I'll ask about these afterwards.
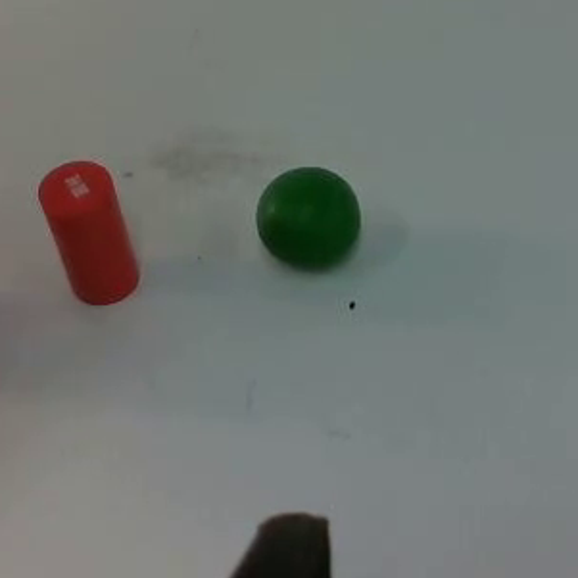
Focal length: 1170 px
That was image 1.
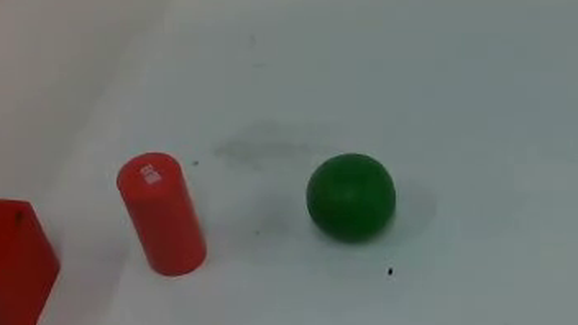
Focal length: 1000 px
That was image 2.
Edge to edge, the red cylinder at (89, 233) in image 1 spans 29mm.
